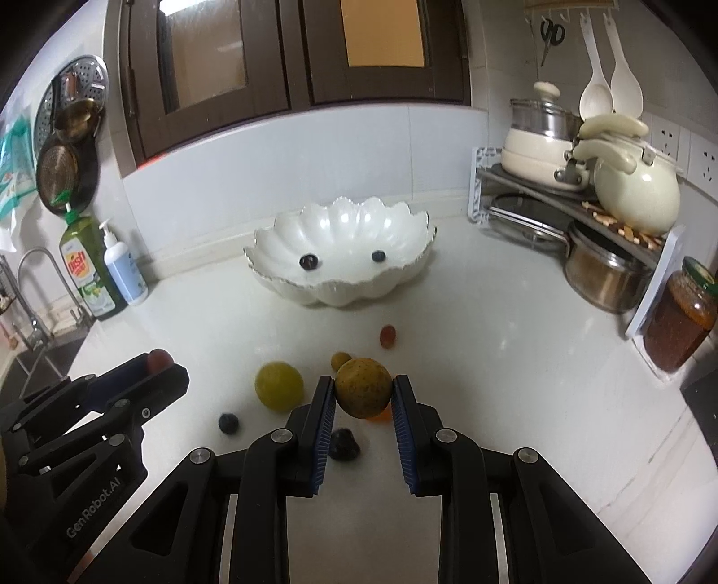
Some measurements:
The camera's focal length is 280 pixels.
Is the speckled yellow fruit's width under 6cm? Yes
How far does the speckled yellow fruit lie from the point of view of this shot? 11.1cm from the camera.
